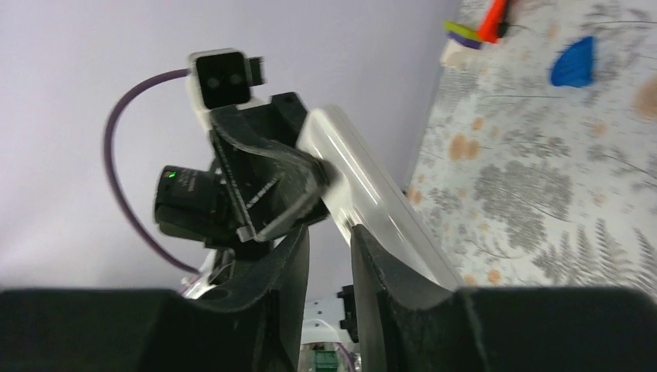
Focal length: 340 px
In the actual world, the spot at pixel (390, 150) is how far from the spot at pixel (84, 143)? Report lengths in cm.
Roughly 62.9 cm.

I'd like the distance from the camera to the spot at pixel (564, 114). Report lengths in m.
The spot at pixel (564, 114) sits about 0.353 m away.

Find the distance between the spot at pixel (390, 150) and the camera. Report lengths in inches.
30.0 in from the camera.

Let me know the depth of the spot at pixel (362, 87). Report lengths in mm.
I'd estimate 698 mm.

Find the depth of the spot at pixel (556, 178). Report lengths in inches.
I'd estimate 13.9 in.

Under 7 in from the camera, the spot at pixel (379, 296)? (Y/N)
Y

